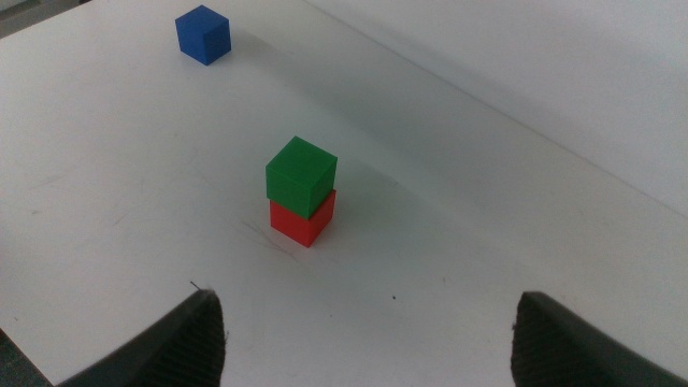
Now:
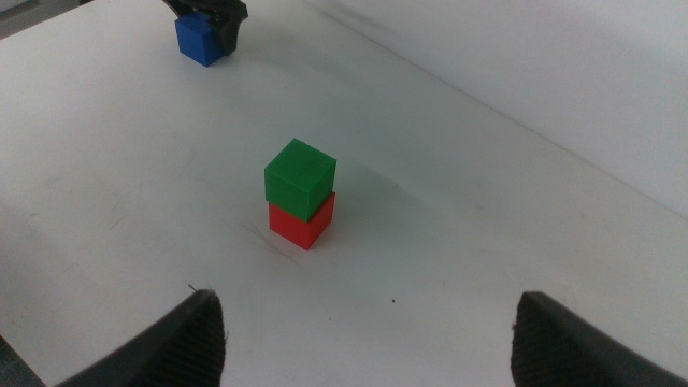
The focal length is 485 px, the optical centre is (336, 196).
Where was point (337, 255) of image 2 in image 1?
[337, 252]
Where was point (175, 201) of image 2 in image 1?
[177, 199]
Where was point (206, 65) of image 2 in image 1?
[207, 63]
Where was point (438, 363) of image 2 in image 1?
[438, 360]
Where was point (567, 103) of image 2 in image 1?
[566, 102]
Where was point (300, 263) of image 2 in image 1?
[301, 261]
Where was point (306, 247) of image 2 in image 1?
[307, 245]
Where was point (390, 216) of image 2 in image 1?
[391, 214]
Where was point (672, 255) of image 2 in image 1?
[671, 252]
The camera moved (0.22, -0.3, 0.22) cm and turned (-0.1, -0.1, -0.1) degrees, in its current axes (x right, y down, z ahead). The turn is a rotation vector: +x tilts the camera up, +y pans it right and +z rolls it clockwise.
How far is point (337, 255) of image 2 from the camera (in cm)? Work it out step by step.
In image 1: (337, 252)
Lens distortion: small
Without the rotation = (337, 252) rotated by (0.1, 0.1, 0.1) degrees = (338, 251)
Shift in y = 251 - 255 = -4 px, too small to triangulate
Depth ~ 51.7 cm
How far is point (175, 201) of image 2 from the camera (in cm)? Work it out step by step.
In image 1: (177, 199)
Lens distortion: small
Without the rotation = (177, 199) rotated by (0.1, 0.1, 0.1) degrees = (178, 198)
Shift in x = 178 - 175 = 3 px, too small to triangulate
Depth ~ 53.3 cm
